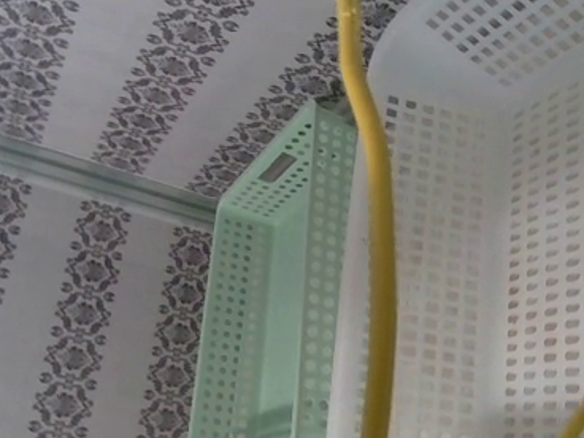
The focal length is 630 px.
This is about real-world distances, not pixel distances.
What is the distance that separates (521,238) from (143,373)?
22.66 inches

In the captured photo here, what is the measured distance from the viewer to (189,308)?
88.9 centimetres

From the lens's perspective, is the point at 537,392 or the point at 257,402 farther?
the point at 257,402

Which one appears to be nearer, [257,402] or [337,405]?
[337,405]

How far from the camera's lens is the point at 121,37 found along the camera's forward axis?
629 millimetres

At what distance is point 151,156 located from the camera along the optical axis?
2.724 ft

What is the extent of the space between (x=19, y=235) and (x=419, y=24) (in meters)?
0.60

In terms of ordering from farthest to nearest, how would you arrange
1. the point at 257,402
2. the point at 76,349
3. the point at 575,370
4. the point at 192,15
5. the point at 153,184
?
the point at 153,184, the point at 76,349, the point at 257,402, the point at 192,15, the point at 575,370

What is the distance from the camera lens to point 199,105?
0.71m

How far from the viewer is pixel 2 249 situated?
798 millimetres

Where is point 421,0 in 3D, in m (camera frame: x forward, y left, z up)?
(0.431, -0.087, 0.145)

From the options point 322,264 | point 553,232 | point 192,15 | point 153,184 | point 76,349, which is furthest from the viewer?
point 153,184

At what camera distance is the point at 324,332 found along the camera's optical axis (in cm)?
51.4

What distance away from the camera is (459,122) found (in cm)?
45.2

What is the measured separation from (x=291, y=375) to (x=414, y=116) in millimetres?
340

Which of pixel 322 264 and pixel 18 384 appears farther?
pixel 18 384

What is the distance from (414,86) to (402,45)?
1.17 inches

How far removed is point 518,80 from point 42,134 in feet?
1.96

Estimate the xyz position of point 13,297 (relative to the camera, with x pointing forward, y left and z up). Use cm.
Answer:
(78.5, 35.1, -9.9)

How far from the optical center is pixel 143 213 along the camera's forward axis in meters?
0.90

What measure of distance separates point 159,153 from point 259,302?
0.23 meters

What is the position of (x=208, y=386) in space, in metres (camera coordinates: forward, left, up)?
(0.702, 0.095, -0.192)

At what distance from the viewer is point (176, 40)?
2.040 feet
